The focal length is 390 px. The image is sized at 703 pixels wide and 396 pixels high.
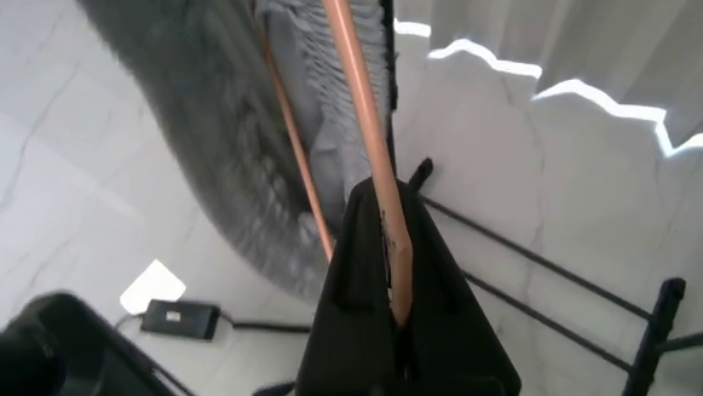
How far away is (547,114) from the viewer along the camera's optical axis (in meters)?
1.304

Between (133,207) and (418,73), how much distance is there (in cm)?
112.3

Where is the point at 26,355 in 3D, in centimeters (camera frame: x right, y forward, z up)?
(-30.0, 35.3, -14.5)

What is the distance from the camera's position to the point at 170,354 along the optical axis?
1.106 metres

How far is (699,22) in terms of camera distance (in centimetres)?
96.7

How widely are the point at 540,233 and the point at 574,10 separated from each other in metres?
0.636

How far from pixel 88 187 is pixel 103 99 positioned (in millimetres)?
424

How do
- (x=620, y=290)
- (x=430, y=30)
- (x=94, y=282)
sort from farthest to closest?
(x=430, y=30) > (x=94, y=282) > (x=620, y=290)

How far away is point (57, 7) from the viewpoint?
1904 millimetres

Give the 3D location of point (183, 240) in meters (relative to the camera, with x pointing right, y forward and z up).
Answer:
(-0.545, 1.259, -0.137)

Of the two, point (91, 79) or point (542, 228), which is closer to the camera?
point (542, 228)

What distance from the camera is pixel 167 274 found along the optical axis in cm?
121.4

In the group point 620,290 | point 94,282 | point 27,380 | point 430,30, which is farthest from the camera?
point 430,30

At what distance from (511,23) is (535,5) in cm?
10.8

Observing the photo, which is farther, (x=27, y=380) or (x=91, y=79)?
(x=91, y=79)

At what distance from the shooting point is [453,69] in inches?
57.11

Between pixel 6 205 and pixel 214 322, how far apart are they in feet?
3.147

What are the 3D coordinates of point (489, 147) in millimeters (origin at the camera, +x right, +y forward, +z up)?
(450, 1284, 167)

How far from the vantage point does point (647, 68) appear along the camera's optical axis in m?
1.122

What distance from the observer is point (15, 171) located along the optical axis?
1.462m

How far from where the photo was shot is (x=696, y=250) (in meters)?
1.049

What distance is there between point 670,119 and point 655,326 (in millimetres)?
638

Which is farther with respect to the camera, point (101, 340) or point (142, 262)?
point (142, 262)
